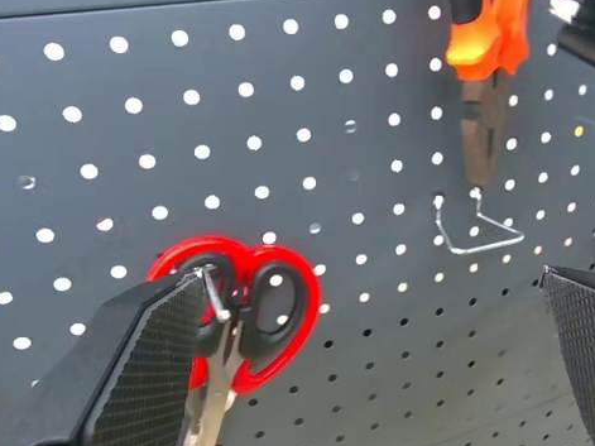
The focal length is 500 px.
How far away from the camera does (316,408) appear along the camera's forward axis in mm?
292

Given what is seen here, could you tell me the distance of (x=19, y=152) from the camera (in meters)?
0.207

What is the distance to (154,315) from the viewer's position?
0.080m

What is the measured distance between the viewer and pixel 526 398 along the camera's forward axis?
0.344 meters

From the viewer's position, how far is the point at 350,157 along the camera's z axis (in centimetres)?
24.3

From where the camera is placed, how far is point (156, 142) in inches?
8.58

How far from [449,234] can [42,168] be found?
0.201 metres

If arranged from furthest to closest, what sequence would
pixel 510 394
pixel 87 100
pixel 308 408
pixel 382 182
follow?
pixel 510 394
pixel 308 408
pixel 382 182
pixel 87 100

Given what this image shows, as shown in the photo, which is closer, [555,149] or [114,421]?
[114,421]

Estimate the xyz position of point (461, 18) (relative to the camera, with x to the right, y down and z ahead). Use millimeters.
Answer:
(64, -80, 192)

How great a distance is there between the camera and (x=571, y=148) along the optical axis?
28.0cm

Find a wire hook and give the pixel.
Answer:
[483,248]

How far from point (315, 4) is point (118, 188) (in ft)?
0.382

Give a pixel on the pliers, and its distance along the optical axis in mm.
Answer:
(483, 47), 194 mm

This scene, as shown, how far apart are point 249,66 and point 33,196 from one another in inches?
4.13

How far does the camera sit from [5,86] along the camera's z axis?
0.199m

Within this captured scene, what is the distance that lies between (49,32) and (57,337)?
0.434 ft

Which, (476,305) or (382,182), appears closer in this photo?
(382,182)

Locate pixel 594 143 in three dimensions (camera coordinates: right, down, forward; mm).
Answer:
(176, -48, 283)
